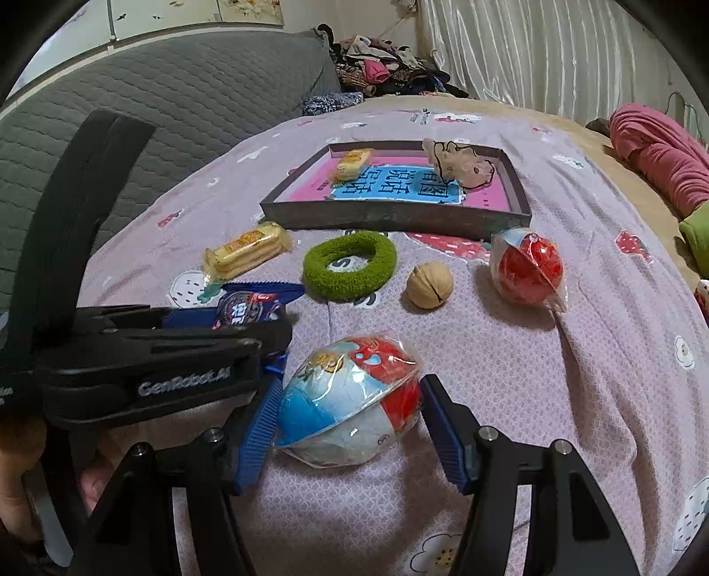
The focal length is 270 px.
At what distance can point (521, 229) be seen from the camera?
15.5 centimetres

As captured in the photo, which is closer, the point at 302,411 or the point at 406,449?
the point at 302,411

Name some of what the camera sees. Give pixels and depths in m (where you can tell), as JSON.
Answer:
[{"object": "wrapped ball", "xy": [350, 408], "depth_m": 0.089}, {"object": "grey quilted sofa", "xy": [177, 102]}]

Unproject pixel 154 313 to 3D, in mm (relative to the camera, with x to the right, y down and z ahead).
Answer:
(-123, 3, 137)

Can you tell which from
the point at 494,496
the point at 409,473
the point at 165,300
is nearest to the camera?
the point at 494,496

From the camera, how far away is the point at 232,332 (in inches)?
4.40

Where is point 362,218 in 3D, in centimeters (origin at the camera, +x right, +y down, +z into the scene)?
(1.1, -9.5, 27.2)

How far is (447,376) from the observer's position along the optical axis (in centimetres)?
14.2

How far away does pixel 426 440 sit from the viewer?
4.65 inches

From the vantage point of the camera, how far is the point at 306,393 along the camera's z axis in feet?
0.31

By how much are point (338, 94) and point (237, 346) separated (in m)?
1.57

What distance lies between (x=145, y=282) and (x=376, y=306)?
0.954 ft

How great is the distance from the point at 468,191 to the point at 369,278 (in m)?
0.21

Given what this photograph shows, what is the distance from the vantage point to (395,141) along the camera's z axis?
0.39m

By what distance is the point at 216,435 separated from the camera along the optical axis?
7.0 centimetres

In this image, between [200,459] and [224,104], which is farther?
[224,104]

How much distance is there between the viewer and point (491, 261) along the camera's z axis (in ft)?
0.57

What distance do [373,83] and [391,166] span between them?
1.49m
